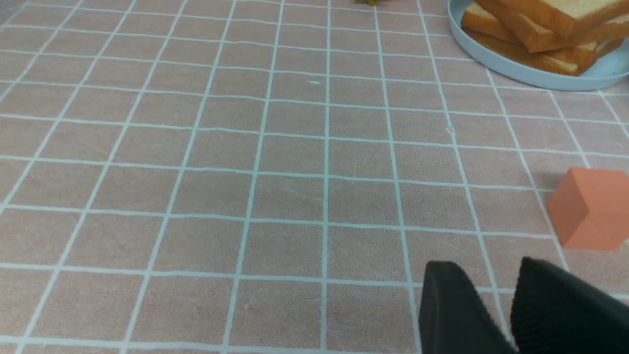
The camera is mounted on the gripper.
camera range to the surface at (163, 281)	10 inches.
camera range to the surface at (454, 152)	14 inches.
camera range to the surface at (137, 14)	18 inches.
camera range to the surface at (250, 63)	16 inches.
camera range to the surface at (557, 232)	11 inches.
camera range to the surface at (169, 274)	10 inches.
